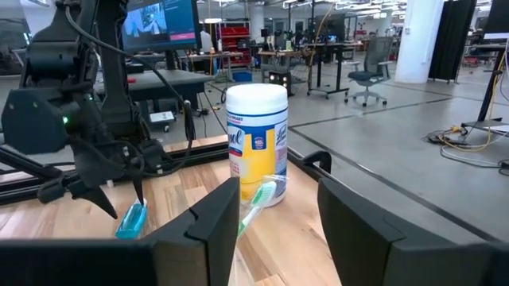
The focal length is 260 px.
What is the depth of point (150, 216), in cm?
46.7
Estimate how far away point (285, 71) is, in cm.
503.3
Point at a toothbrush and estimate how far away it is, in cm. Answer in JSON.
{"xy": [264, 195], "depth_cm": 24.3}
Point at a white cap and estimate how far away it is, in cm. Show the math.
Position in the image: (253, 98)
Edge pixels: (227, 98), (287, 98)
Span in pixels = 287 - 227 = 60 px
True span ≈ 10.0 cm
Distance from the camera = focal length * true span / span in pixels = 260 * 10.0 / 60 = 43.3 cm
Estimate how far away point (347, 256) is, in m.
0.079
